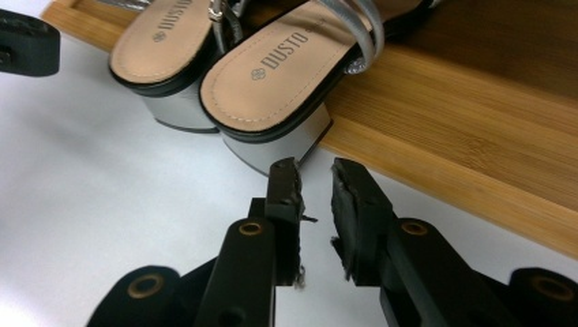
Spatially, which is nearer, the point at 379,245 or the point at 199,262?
the point at 379,245

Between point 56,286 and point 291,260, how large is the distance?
19.5 cm

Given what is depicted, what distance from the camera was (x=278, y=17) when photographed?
15.4cm

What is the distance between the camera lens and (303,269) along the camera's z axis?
0.541 feet

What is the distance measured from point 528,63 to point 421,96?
0.06 meters

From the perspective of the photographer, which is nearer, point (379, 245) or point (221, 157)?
point (379, 245)

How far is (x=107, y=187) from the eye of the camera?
0.673ft

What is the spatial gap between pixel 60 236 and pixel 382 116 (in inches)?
8.95

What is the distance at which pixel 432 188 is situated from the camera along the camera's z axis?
0.16 m

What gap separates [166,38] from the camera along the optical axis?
152 millimetres

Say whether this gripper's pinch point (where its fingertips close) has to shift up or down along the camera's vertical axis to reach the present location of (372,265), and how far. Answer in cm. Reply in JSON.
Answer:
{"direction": "down", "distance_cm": 2.0}

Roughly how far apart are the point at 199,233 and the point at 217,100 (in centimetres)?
9.0

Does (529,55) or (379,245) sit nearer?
(379,245)

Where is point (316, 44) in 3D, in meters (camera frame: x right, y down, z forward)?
(0.014, -0.057, 0.141)

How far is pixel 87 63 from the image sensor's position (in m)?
0.25

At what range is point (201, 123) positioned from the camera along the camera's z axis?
18.1 cm

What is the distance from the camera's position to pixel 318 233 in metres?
0.17

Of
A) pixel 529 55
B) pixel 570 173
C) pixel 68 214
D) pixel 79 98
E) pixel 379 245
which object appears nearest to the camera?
pixel 379 245

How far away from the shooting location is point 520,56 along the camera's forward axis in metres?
0.18

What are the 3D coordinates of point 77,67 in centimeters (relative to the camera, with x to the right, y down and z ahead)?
(-17.7, -8.0, 24.7)

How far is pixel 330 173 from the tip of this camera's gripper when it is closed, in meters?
0.07

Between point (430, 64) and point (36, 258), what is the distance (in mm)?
289

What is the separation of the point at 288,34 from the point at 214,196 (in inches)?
4.16

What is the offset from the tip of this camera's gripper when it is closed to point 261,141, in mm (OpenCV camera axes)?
(-21, -16, 16)

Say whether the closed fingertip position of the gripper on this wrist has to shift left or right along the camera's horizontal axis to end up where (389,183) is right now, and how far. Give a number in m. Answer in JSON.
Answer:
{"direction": "right", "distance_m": 0.049}

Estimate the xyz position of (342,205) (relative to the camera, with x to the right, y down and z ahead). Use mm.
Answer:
(15, 12, 84)

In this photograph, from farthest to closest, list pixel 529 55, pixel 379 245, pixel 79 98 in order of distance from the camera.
pixel 79 98
pixel 529 55
pixel 379 245
